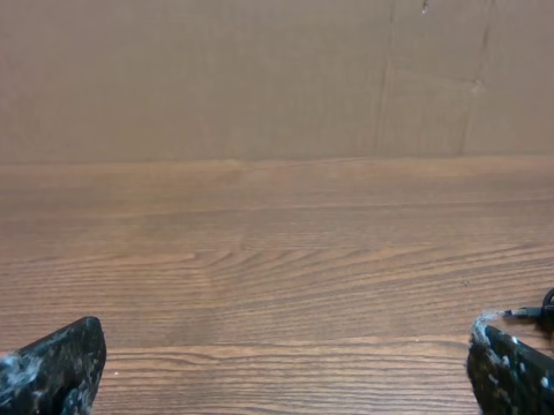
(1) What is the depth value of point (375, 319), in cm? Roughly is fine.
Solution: About 32 centimetres.
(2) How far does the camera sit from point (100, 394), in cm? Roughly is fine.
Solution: About 27 centimetres.
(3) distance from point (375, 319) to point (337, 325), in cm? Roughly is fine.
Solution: About 3 centimetres.
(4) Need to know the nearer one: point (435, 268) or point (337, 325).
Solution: Point (337, 325).
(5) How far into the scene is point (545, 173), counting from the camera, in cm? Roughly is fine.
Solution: About 55 centimetres.
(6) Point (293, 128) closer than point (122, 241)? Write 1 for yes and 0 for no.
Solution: 0
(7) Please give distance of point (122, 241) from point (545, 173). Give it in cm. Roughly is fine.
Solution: About 60 centimetres.
